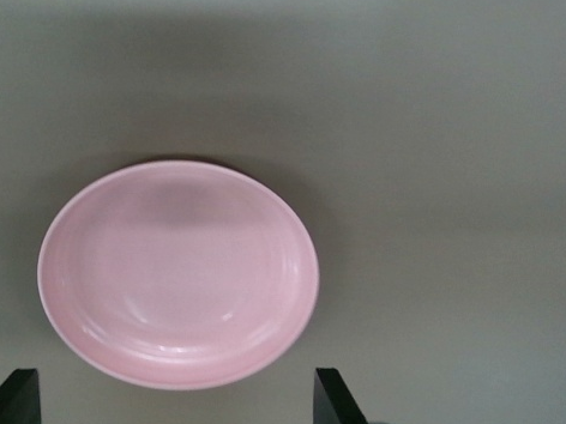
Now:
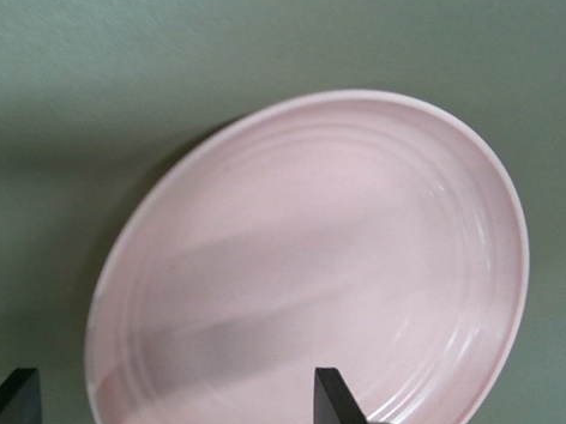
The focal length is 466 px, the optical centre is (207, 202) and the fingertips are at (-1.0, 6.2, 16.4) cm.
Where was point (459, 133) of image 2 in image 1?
[282, 208]
